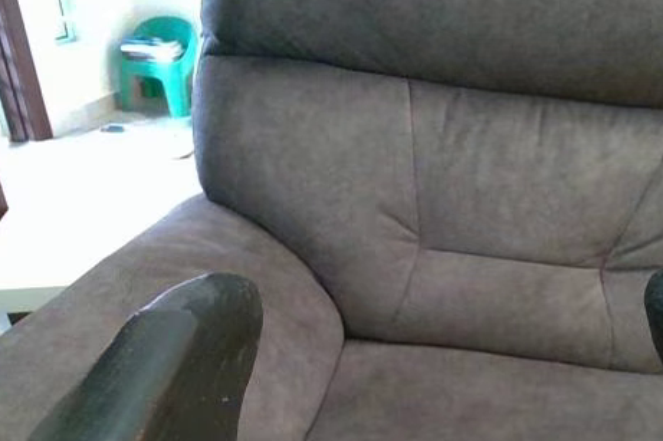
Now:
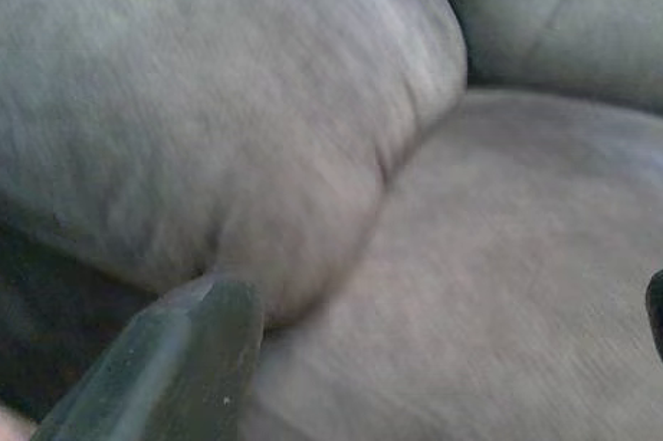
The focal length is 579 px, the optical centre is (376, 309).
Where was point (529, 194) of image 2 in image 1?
out of view
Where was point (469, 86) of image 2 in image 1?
[347, 347]
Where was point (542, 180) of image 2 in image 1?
out of view
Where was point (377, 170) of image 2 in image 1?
out of view
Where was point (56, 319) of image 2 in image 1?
out of view
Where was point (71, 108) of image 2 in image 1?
out of view
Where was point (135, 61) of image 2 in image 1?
out of view
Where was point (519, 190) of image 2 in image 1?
out of view
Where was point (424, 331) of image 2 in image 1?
out of view
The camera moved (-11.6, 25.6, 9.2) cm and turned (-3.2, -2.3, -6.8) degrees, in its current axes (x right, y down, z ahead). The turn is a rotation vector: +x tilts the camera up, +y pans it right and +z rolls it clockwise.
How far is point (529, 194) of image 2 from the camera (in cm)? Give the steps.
In image 1: out of view, so can't triangulate
Depth by eye ≈ 37.7 cm
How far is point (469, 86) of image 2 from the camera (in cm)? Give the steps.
In image 1: (347, 347)
Lens distortion: small
Corrected for the turn = (347, 347) rotated by (3.2, 2.3, 6.8) degrees = (368, 312)
Disparity in y = 312 − 86 = 226 px
Pixels from centre = 312 − 309 = 3 px
Depth = (focal length × move down − pixels from centre × move ahead) / disparity = (579 × 25.6 − 3 × 9.2) / 226 = (14822.4 − 27.6) / 226 = 14794.8 / 226 = 65.5 cm
